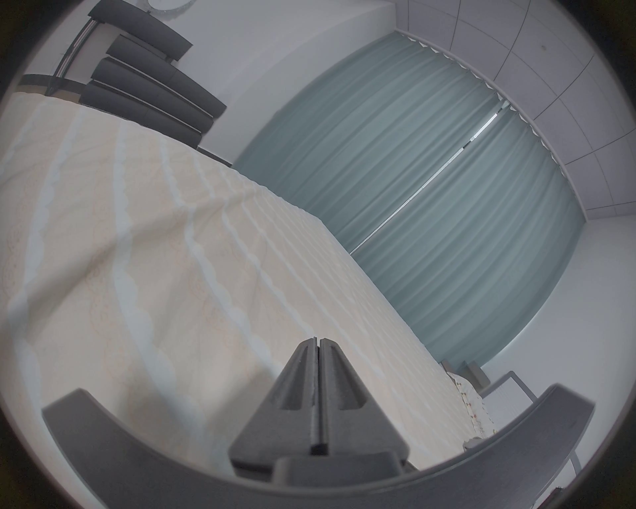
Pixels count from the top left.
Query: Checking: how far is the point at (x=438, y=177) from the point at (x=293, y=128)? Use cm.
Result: 141.5 cm
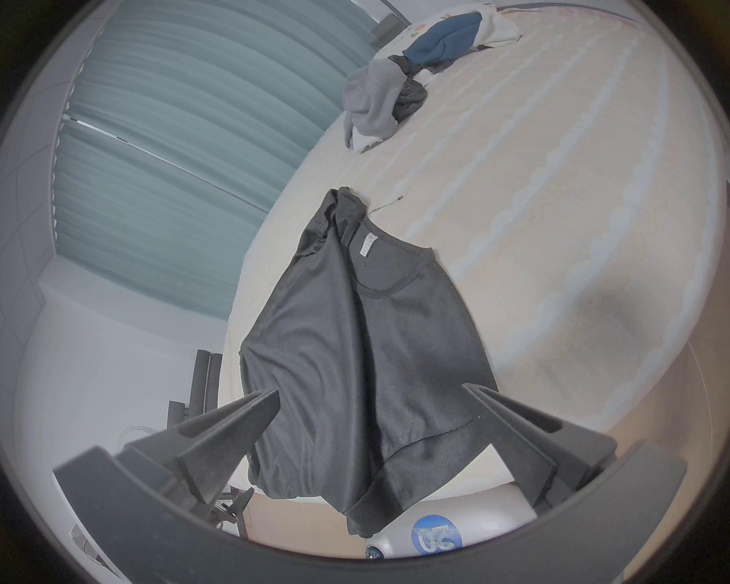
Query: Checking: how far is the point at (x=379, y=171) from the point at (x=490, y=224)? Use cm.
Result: 23.0 cm
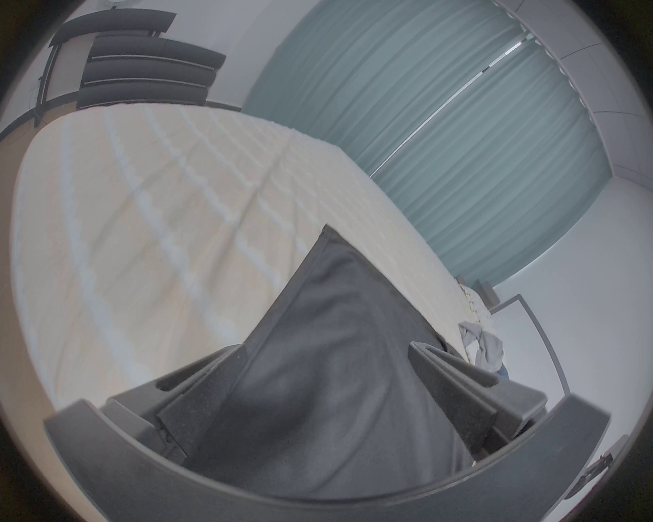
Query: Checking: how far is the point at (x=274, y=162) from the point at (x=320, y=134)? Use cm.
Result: 141.0 cm
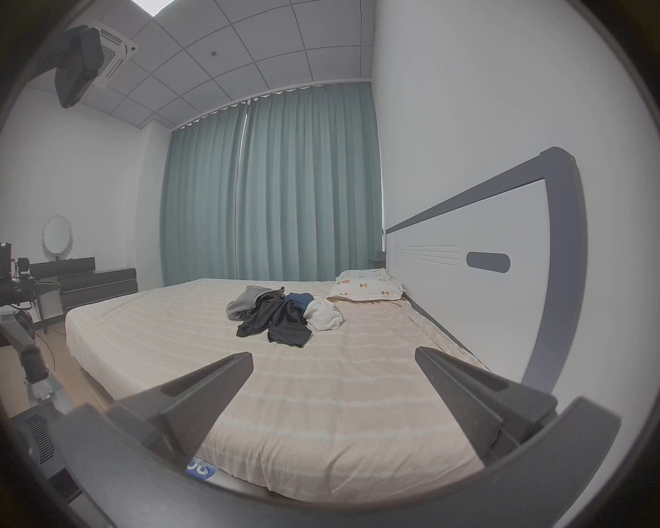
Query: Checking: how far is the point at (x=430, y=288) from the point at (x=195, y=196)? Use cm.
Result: 287.5 cm
